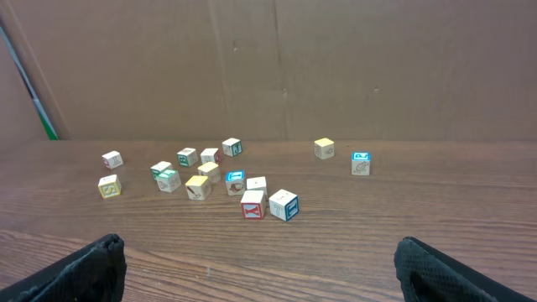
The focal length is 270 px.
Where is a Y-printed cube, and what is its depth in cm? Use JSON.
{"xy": [284, 200], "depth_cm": 38.4}
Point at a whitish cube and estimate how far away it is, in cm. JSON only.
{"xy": [109, 183], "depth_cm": 50.3}
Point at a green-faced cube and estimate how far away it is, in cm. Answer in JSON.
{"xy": [232, 145], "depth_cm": 59.7}
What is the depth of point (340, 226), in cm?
36.5
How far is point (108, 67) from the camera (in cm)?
74.8
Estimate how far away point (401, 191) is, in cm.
41.5
